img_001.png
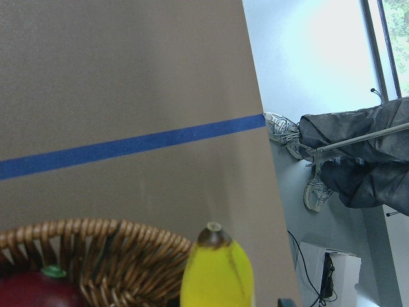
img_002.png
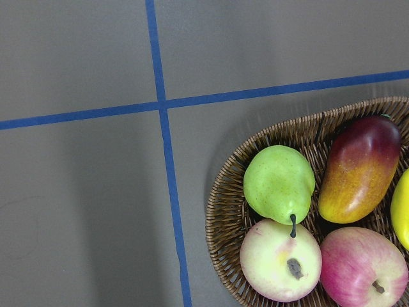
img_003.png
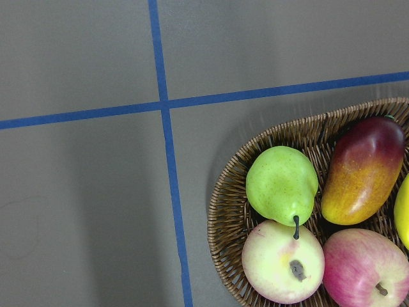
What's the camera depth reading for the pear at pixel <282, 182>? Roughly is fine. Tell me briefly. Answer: Approximately 28 cm.
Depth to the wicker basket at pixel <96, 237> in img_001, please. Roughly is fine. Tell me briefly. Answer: 14 cm.
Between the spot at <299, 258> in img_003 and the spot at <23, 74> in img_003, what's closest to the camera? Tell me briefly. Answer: the spot at <299, 258> in img_003
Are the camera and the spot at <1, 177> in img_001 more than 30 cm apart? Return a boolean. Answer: False
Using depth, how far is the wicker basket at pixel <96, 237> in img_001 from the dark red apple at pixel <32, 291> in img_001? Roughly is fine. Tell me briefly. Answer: About 3 cm, straight-line.
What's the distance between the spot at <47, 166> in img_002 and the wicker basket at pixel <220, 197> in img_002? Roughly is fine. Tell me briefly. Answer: 21 cm or so.
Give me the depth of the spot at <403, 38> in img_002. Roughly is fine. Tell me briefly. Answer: Looks like 35 cm.
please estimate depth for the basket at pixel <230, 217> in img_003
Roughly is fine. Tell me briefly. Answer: It's about 34 cm away.
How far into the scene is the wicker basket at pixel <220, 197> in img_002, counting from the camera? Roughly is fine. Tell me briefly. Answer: The depth is 33 cm.
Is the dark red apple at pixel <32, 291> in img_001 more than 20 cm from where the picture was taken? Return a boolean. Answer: False
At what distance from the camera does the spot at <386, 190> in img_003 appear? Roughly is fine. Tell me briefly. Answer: About 29 cm from the camera.
